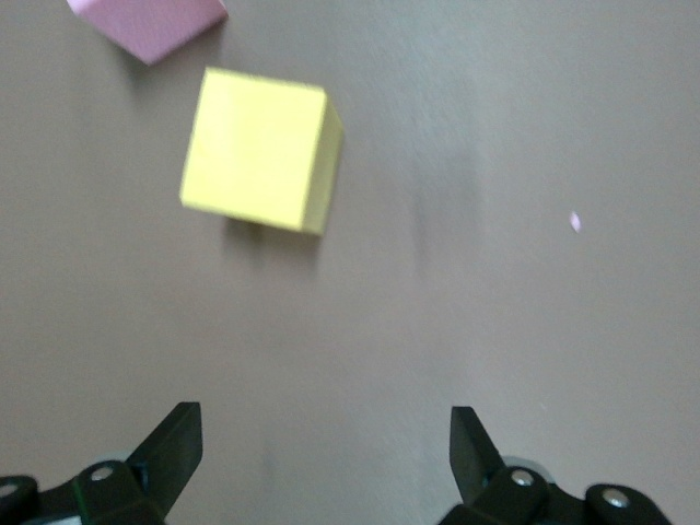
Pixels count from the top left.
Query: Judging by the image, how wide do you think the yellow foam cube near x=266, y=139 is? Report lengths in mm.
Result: About 77mm.
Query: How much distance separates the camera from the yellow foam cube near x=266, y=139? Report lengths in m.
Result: About 0.19m.
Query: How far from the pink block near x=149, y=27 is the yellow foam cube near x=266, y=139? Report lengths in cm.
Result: About 11cm.
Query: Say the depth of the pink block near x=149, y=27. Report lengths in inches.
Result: About 9in.
